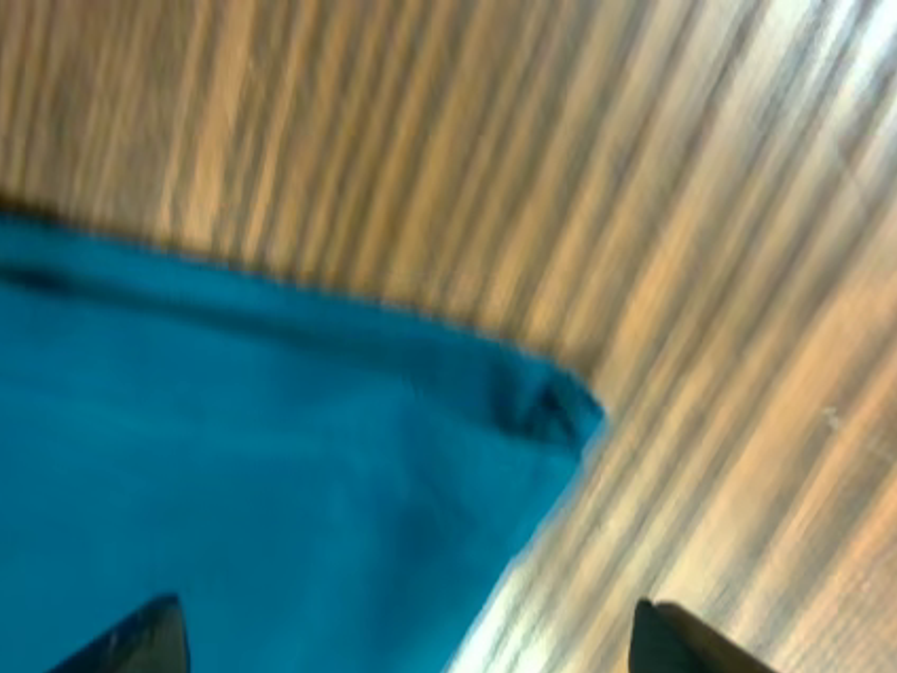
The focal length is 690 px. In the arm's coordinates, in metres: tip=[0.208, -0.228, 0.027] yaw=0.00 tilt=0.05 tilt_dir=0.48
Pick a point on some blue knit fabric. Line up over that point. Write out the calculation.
Blue knit fabric: at (85, 424)
Going straight down, the gripper lands at: (416, 479)
Gap right in the picture ≈ -0.060 m
Gap up in the picture ≈ 0.012 m
Picture right, in the arm's axes = (cos(yaw), sin(yaw)) = (cos(0.00), sin(0.00)) = (1.000, 0.000)
Picture up, in the arm's axes = (-sin(yaw), cos(yaw)) = (0.000, 1.000)
Move = gap right · picture right + gap up · picture up = -0.060 · (1.000, 0.000) + 0.012 · (0.000, 1.000) = (-0.060, 0.012) m
Goal = tip + move = (0.208, -0.228) + (-0.060, 0.012) = (0.148, -0.216) m
Length of the move = √((-0.060)² + 0.012²) = 0.061 m
Lined up before the move (within 0.02 m)? 0.061 ≥ 0.02, so no
